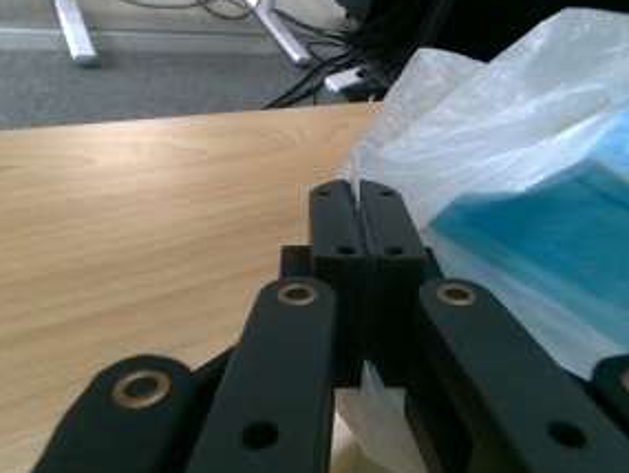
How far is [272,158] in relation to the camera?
15.87 inches

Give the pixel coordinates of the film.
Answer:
(517,146)

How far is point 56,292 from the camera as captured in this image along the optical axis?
26.8 centimetres

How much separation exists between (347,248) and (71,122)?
1.331 meters

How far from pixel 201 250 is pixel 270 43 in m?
1.663

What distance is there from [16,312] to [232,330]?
0.115 m

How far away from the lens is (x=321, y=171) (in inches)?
16.16

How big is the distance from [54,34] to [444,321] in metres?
1.679

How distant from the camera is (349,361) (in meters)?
0.090

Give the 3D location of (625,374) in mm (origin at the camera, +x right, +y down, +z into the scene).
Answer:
(40, 18, 60)

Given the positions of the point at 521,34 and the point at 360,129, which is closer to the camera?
the point at 360,129

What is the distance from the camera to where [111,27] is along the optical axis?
5.107 ft

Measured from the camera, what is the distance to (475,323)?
70mm

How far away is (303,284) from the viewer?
0.081 m

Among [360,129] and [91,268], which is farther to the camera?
[360,129]

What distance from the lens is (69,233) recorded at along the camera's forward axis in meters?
0.296

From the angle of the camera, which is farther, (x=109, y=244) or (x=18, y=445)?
(x=109, y=244)

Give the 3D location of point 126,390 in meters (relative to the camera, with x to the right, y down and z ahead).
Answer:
(-0.024, 0.019, 0.061)
